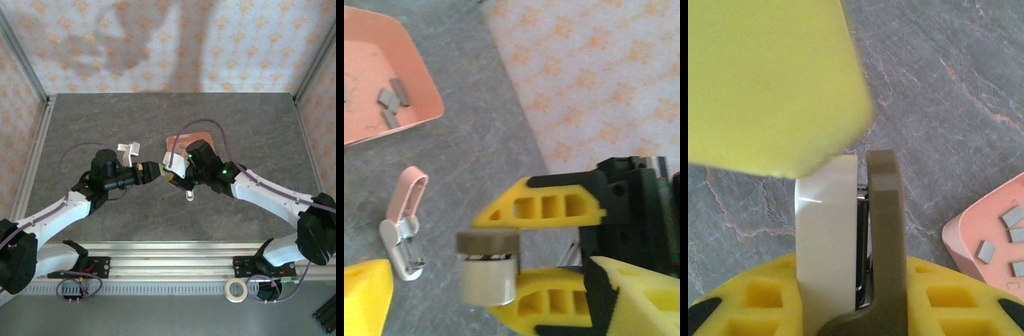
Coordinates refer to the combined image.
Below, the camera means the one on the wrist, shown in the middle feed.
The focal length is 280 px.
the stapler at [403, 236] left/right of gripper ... Left
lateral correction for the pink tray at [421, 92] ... Left
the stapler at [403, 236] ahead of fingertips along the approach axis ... 5.5 inches
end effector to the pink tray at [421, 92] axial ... 11.3 inches
